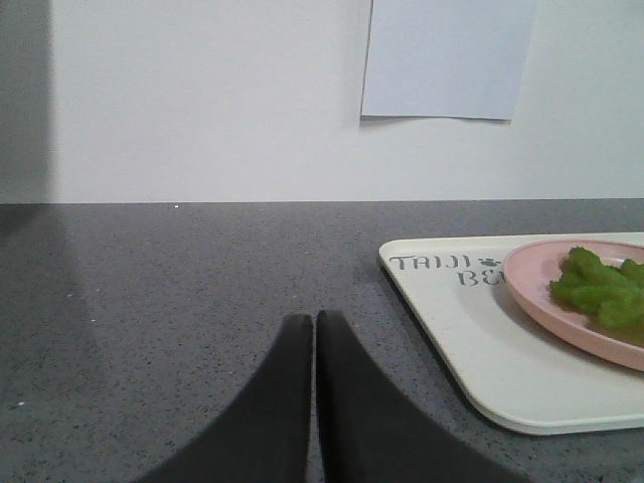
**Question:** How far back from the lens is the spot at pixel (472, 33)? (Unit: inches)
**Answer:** 24.6 inches

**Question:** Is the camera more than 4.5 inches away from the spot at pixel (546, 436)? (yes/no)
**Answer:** yes

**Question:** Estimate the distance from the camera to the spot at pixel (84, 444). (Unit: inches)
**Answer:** 10.1 inches

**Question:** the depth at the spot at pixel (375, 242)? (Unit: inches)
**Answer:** 21.3 inches

